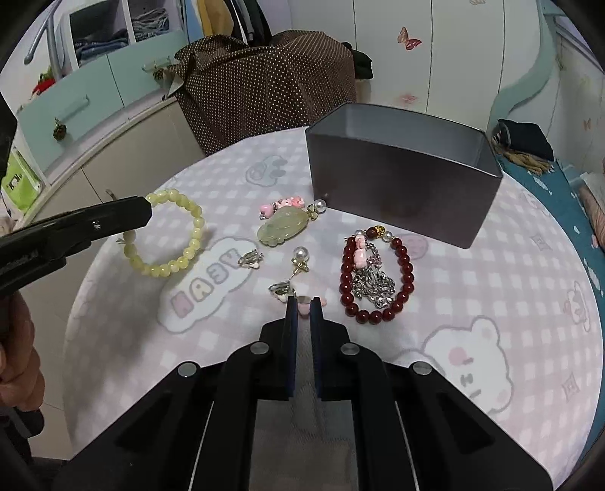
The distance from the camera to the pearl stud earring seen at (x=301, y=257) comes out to sixteen centimetres.
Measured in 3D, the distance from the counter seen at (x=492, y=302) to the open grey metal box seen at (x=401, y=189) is eleven centimetres.
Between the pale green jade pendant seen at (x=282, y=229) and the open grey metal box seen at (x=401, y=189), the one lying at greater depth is the pale green jade pendant.
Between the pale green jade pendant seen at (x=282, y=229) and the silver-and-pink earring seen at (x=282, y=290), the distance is five centimetres.
